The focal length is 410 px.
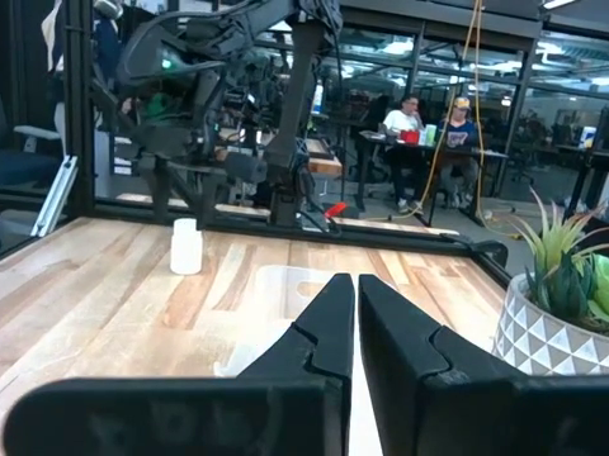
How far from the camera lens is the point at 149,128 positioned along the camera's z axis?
51.4 cm

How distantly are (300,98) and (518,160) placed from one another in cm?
385.5

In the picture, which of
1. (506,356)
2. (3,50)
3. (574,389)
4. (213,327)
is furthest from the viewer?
(3,50)

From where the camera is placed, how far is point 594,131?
370.8 centimetres

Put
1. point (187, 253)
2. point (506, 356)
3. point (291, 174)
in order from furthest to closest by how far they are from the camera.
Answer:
point (291, 174)
point (187, 253)
point (506, 356)

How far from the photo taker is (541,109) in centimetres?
381.3

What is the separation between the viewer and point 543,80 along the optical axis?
3808 mm

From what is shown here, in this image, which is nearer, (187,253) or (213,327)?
(213,327)

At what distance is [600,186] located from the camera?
3.205 meters

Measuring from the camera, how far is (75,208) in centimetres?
74.8

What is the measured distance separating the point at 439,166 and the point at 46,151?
112.45 inches

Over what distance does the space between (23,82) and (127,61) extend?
3.396 meters

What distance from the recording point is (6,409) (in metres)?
0.316

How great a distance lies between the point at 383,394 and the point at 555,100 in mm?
4579

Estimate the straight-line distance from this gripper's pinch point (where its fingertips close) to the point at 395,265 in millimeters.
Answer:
600

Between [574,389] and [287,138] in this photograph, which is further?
[287,138]

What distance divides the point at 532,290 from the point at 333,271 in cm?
34.9

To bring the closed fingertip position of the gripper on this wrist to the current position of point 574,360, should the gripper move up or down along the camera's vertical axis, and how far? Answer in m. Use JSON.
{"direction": "down", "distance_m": 0.074}

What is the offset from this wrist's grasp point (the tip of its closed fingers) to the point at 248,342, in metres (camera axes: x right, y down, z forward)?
(-0.074, 0.101, 0.324)

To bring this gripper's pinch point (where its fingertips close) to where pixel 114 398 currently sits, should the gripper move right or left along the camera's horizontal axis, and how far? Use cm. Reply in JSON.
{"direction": "left", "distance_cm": 3.2}

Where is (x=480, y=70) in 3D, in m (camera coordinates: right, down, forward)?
(1.613, -1.449, 3.689)

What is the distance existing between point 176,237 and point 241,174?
0.129 m

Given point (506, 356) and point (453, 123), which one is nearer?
point (506, 356)

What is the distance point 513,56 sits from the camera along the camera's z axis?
365.7 centimetres

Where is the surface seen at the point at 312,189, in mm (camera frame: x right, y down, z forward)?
(16, -71, 764)

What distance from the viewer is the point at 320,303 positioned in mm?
84

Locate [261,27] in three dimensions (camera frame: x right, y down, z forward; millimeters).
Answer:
(-57, -275, 566)
